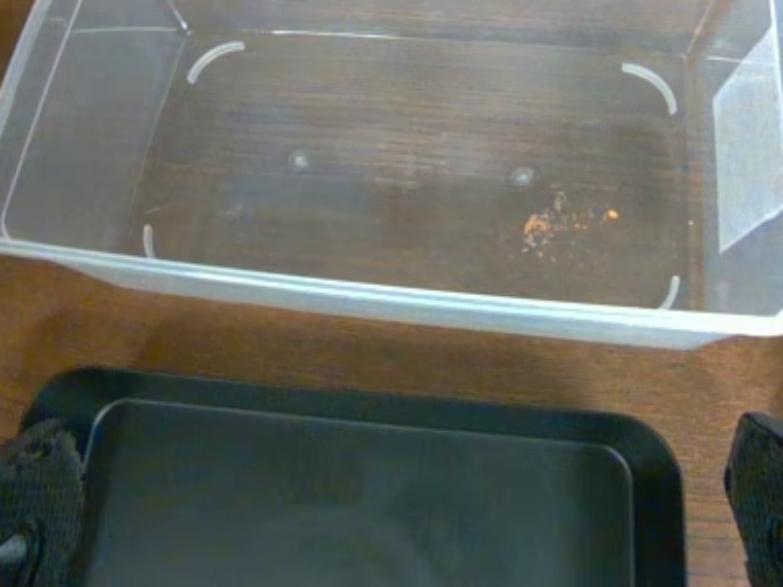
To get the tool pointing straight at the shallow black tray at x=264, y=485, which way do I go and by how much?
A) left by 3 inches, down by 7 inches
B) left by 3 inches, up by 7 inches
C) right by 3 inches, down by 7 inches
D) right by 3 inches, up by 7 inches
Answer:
A
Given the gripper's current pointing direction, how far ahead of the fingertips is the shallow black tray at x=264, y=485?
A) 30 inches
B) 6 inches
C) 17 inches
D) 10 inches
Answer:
B
